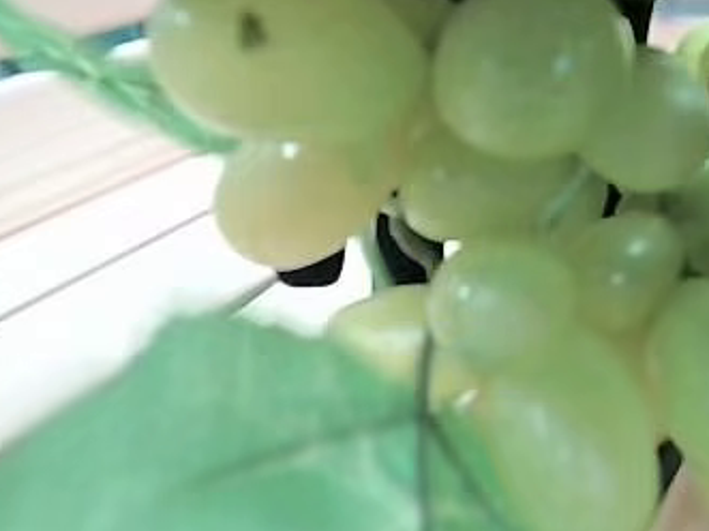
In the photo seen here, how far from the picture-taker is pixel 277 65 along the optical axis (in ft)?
0.22

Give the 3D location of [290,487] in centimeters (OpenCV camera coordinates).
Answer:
(-0.9, 3.3, 10.6)

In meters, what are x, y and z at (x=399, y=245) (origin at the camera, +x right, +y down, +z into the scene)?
(0.007, -0.003, 0.100)

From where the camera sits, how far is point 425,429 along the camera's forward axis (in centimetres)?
8.9

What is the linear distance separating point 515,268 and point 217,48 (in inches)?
1.67

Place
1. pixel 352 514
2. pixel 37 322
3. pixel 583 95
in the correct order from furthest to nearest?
pixel 37 322
pixel 352 514
pixel 583 95

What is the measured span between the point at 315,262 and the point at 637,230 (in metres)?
0.05

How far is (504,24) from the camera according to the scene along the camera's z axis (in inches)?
2.53

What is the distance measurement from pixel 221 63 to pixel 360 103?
0.048 ft

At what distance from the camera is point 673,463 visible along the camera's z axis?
9.4 cm

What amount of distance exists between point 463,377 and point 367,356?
0.80 inches

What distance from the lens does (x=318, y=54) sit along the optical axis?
0.218ft

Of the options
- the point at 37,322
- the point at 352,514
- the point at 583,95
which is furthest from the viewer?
the point at 37,322

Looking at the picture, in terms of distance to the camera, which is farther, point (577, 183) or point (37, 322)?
point (37, 322)

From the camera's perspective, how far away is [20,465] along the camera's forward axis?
0.17 meters

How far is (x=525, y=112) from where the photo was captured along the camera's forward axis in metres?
0.07

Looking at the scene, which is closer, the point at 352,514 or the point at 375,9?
the point at 375,9

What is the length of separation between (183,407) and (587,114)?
0.375ft

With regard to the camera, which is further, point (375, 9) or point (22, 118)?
point (22, 118)

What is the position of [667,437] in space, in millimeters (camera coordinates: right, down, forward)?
(40, 22, 81)

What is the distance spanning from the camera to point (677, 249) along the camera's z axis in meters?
0.08

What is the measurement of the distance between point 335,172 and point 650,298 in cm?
4.4

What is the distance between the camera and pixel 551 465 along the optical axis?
0.250 ft
